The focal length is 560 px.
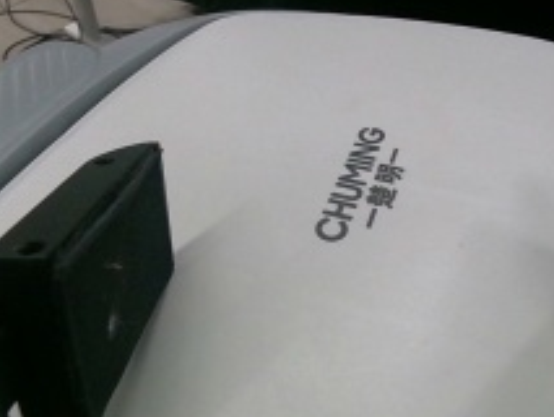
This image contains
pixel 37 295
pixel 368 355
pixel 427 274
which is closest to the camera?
pixel 37 295

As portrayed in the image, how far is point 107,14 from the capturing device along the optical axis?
81.15 inches

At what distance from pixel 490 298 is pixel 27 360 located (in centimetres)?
9.7

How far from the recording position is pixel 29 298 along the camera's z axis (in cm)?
7.6

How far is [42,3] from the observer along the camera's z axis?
210.7 centimetres

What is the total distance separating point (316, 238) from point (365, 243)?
0.044 ft

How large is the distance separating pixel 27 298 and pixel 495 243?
0.385ft

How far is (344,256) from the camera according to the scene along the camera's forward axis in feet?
0.48

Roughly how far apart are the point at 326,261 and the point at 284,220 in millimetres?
23

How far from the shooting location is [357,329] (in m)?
0.12

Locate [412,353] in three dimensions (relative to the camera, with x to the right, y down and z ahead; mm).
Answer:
(28, 30, 114)

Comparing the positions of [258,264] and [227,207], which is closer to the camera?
[258,264]

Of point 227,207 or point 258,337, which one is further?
point 227,207

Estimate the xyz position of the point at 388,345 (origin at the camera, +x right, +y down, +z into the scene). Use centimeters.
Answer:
(2.3, 2.8, 11.6)

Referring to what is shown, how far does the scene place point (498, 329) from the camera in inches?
4.71

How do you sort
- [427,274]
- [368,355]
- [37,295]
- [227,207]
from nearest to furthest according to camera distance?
1. [37,295]
2. [368,355]
3. [427,274]
4. [227,207]

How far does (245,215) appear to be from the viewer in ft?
0.53

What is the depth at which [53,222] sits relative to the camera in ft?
0.28

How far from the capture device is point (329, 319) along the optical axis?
12.4 cm

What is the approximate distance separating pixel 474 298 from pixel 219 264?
0.06 metres

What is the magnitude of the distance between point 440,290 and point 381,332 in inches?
0.86

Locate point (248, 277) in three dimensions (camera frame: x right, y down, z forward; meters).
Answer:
(-0.007, 0.016, 0.137)
